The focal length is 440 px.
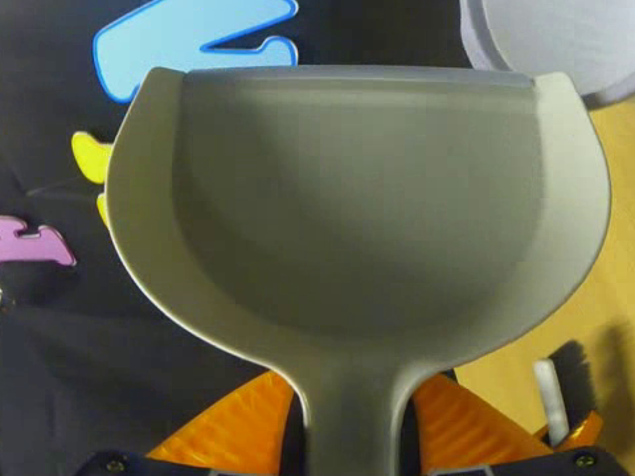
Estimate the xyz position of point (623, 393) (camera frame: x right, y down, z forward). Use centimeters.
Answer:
(32.7, 21.3, 34.8)

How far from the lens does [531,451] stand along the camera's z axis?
0.275 ft

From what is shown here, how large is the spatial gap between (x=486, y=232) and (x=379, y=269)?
0.039 metres

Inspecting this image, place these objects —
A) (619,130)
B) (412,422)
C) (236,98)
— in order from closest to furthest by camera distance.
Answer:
(412,422)
(236,98)
(619,130)

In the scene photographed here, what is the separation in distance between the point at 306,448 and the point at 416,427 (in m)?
0.030

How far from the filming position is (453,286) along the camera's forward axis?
13.6cm

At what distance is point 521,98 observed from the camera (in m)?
0.132

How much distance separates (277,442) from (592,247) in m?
0.110

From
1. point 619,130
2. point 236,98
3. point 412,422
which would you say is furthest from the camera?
point 619,130

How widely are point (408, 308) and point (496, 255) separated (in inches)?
1.42

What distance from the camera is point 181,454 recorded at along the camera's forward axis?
0.298 ft

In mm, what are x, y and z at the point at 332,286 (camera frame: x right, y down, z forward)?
(5, 18, 140)

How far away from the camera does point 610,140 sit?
14.41 inches

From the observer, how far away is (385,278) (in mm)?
138

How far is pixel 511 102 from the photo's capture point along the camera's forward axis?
133 mm

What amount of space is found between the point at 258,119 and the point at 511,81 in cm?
9.4

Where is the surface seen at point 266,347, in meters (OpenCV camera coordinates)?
(-0.016, 0.039, 0.128)

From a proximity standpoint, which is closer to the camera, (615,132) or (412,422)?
(412,422)

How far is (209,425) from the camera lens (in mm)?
105

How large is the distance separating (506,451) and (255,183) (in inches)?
4.81

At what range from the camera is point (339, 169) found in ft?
0.464

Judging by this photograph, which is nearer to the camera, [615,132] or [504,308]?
[504,308]

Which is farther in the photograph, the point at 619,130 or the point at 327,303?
the point at 619,130
